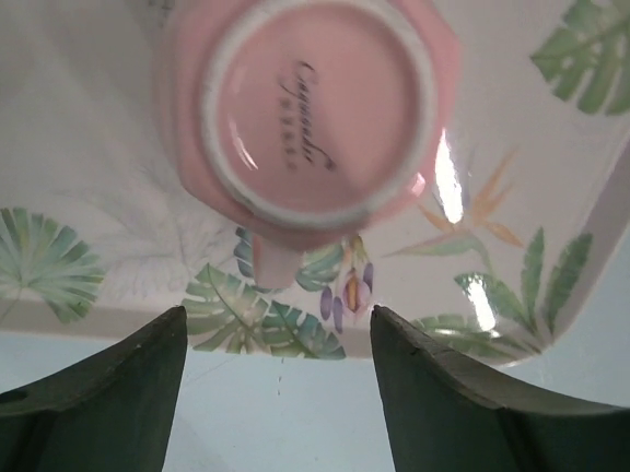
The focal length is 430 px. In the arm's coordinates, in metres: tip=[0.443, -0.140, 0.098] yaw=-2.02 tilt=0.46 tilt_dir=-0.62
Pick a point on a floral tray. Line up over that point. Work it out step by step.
Floral tray: at (67, 232)
Spot straight below the gripper: (267, 236)
Gap right in the picture ≈ -0.098 m
Gap up in the picture ≈ 0.007 m
Picture right, in the arm's axes = (cos(yaw), sin(yaw)) = (cos(-2.02), sin(-2.02)) = (-0.434, -0.901)
Picture up, in the arm's axes = (-sin(yaw), cos(yaw)) = (0.901, -0.434)
Move = gap right · picture right + gap up · picture up = -0.098 · (-0.434, -0.901) + 0.007 · (0.901, -0.434) = (0.049, 0.085) m
New position = tip + move = (0.443, -0.140) + (0.049, 0.085) = (0.492, -0.055) m
Length of the move = √(0.049² + 0.085²) = 0.098 m
Lined up to begin with (within 0.02 m)? 0.098 ≥ 0.02, so no
